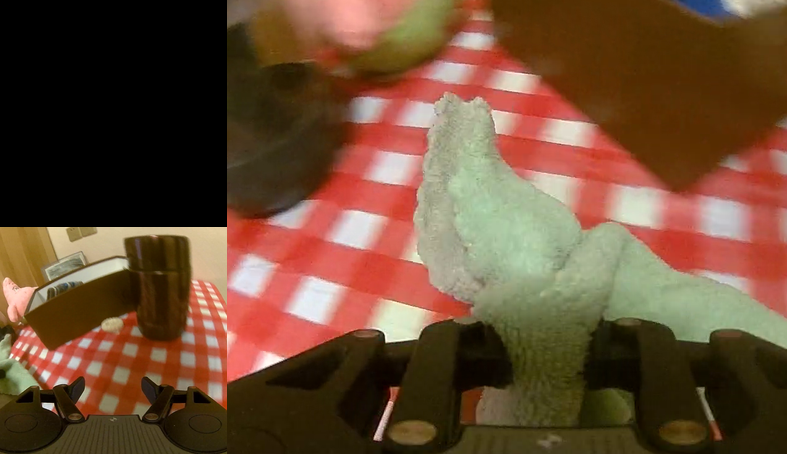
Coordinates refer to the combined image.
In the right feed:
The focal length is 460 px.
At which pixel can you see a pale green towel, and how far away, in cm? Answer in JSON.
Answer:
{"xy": [500, 230], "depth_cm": 15.2}

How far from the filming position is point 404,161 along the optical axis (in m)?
0.31

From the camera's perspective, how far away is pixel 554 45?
30.0 cm

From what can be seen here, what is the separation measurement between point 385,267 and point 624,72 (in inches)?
6.96

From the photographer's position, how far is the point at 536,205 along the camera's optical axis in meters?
0.16

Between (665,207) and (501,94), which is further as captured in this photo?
(501,94)

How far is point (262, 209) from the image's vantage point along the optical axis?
0.942 ft

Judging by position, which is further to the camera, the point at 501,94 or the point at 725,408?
the point at 501,94

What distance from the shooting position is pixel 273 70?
0.28 metres

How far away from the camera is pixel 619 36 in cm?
23.2

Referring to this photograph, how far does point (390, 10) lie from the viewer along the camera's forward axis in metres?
0.32

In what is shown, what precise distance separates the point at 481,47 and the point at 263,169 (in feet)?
0.72

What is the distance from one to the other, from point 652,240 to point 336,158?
0.23 meters

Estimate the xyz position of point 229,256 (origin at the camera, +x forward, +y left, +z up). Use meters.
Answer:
(0.273, 0.189, -0.024)

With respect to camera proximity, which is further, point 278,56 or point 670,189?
point 278,56

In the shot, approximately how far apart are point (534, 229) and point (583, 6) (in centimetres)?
16.5

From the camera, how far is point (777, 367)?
7.5 cm

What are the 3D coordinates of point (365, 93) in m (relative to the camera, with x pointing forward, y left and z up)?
(0.366, 0.121, 0.110)
